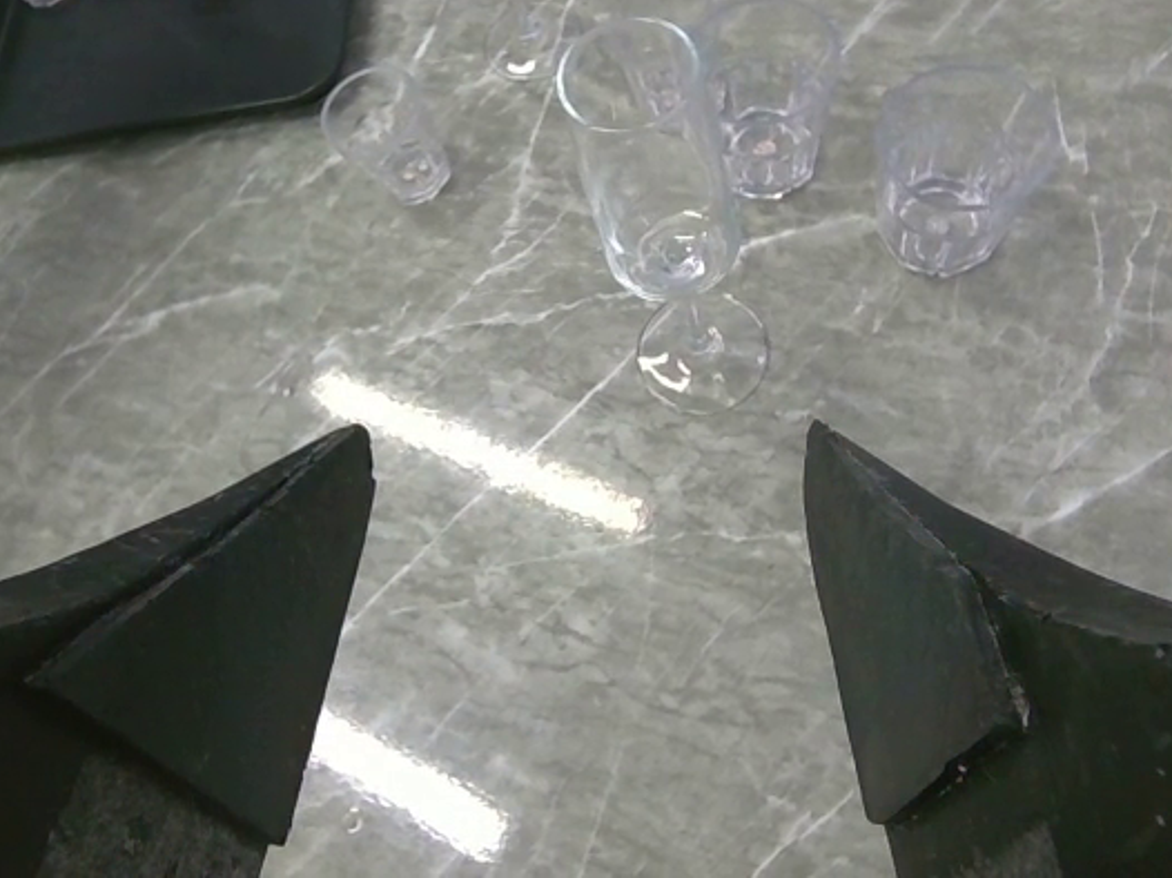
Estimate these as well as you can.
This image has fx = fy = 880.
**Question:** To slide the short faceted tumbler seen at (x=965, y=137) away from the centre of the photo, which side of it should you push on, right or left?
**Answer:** left

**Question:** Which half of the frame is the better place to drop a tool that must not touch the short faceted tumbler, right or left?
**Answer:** left

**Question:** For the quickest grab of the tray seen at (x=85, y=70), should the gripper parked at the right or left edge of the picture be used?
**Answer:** left

